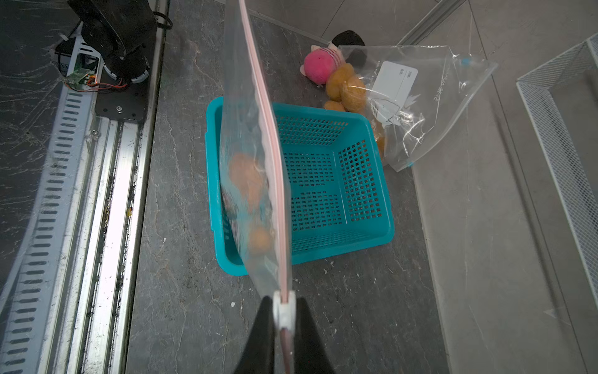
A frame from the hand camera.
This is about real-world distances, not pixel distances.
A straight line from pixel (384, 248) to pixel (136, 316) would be 52.9 cm long.
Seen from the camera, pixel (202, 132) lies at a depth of 41.8 cm.
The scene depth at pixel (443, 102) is 44.6 cm.
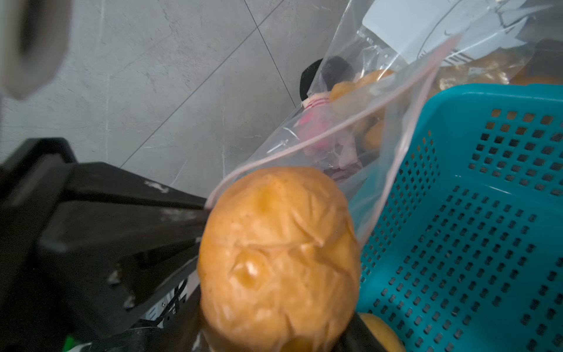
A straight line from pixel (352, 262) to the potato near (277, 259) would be 2.5 cm long.
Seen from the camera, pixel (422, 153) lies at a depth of 21.3 cm.
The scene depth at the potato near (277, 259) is 5.5 cm.
